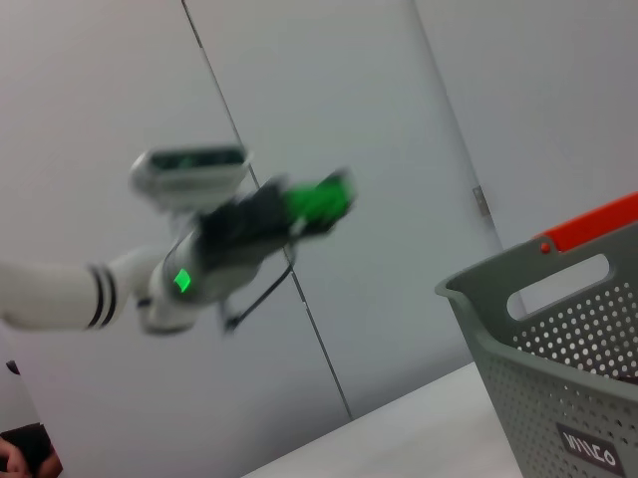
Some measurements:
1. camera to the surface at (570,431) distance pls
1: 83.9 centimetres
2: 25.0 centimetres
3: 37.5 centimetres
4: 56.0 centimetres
3
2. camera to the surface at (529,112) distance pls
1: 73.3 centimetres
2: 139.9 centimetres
1
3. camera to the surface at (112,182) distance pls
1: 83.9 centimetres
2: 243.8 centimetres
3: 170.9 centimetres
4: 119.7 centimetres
1
